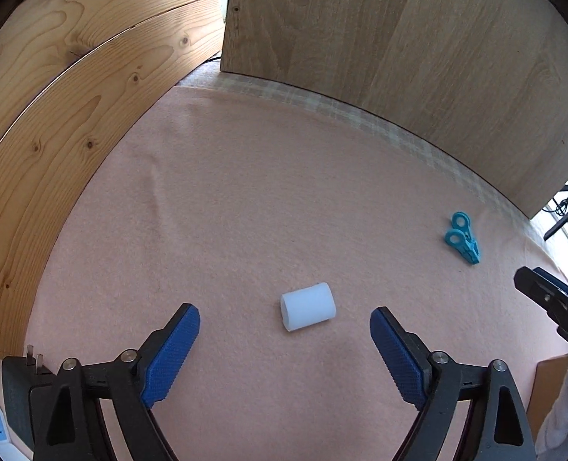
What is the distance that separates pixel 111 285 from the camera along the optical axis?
0.392 feet

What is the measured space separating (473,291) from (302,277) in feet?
0.554

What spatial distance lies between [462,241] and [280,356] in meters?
0.176

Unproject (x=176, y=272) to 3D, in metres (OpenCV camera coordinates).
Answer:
(-0.066, 0.025, 0.132)

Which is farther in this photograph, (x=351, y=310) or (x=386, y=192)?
(x=386, y=192)

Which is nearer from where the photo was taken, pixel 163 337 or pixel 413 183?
pixel 163 337

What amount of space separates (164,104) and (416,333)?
30.1cm

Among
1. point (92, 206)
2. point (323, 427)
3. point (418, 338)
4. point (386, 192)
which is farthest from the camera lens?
point (386, 192)

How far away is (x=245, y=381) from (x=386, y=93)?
292 millimetres

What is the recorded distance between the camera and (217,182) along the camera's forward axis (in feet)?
0.535

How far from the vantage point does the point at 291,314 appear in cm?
12.2

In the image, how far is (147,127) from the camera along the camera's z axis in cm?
17.7

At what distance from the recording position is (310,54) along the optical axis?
20.0cm

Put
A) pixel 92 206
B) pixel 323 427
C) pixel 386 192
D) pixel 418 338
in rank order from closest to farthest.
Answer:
pixel 418 338 → pixel 323 427 → pixel 92 206 → pixel 386 192

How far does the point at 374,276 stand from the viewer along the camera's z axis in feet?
0.502

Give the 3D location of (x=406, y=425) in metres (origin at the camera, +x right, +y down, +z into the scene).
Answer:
(0.088, 0.138, 0.108)

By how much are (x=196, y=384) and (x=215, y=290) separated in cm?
5.8

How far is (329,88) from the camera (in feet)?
0.750

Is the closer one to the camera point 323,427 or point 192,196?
point 323,427

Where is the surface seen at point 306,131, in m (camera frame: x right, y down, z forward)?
(0.020, -0.089, 0.200)

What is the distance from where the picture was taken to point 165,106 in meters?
0.192

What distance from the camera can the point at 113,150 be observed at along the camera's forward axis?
6.36 inches

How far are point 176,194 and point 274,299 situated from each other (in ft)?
0.322
